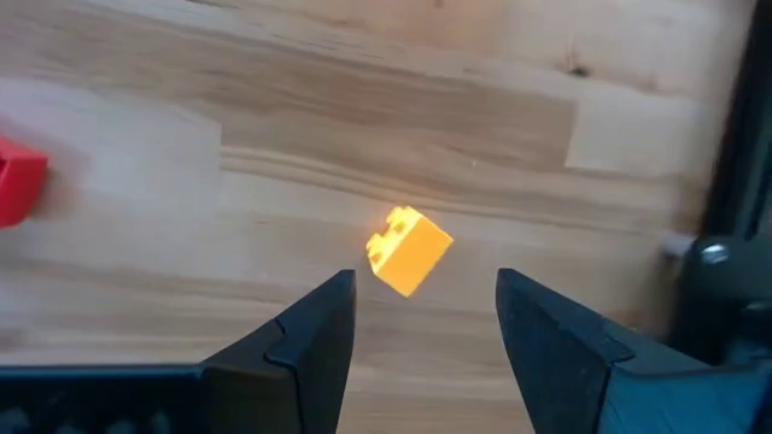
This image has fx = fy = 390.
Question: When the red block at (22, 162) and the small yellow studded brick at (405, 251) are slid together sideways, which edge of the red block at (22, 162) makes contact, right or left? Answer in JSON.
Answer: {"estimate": "right"}

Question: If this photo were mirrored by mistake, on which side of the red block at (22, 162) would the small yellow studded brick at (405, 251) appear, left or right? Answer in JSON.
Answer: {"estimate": "left"}

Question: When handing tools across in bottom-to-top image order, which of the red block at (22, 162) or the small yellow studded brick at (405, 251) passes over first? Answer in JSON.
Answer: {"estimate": "the small yellow studded brick"}

